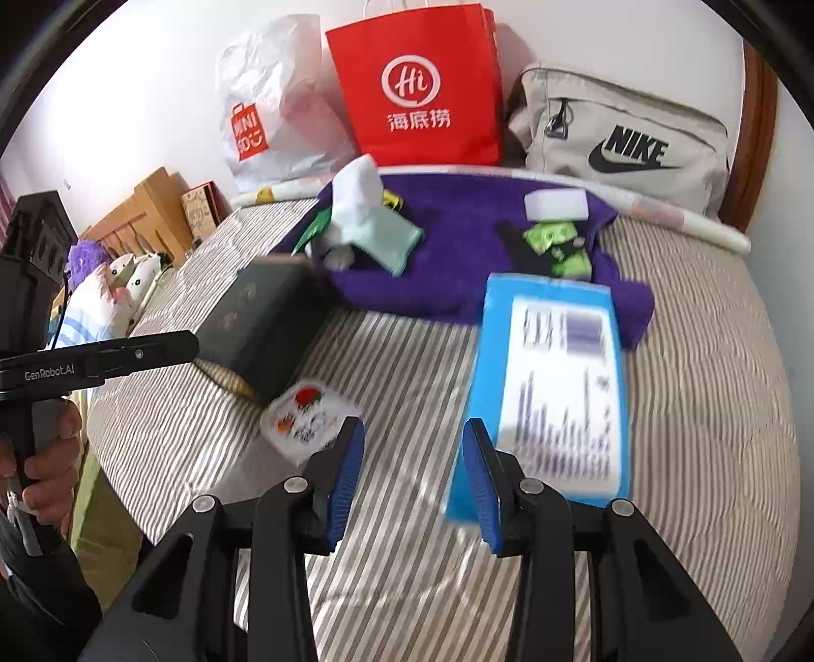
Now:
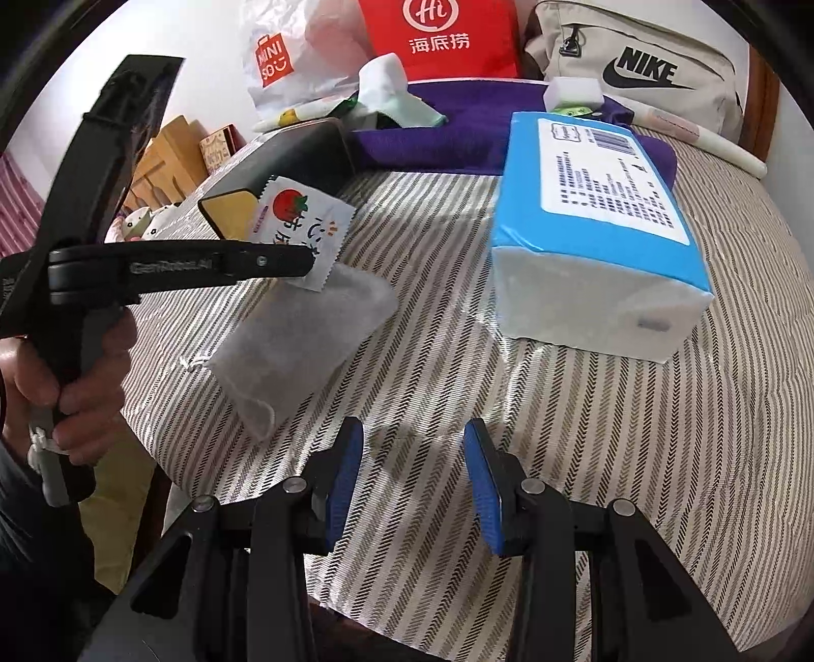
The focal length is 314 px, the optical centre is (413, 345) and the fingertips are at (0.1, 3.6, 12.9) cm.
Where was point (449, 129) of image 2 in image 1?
[424, 279]
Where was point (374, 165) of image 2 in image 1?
[349, 304]
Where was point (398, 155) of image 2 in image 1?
[372, 300]
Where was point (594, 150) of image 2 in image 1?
[561, 365]
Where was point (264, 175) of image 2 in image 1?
[246, 350]
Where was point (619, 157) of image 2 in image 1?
[585, 369]
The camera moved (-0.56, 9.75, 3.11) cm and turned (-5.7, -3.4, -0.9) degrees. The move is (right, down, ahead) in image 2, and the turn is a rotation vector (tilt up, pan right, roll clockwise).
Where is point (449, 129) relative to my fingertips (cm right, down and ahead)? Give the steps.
Match in image 1: (424, 279)
Lens distortion: too large to triangulate
Depth ≈ 20.3 cm
Right of the camera ≈ 2.9 cm
Down from the camera ≈ -17.0 cm
Offset = (right, down, depth) - fingertips = (2.9, -17.0, 20.3) - (0.1, 3.6, 12.9) = (2.8, -20.6, 7.4) cm
Is that point where the fingertips would close? no
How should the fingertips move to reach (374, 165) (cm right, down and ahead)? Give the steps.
Match in image 1: (349, 304)
Lens distortion: too large to triangulate
Depth ≈ 24.9 cm
Right of the camera ≈ -3.5 cm
Down from the camera ≈ -16.3 cm
Offset = (right, down, depth) - fingertips = (-3.5, -16.3, 24.9) - (0.1, 3.6, 12.9) = (-3.6, -19.9, 12.0) cm
Is that point where the fingertips would close? no
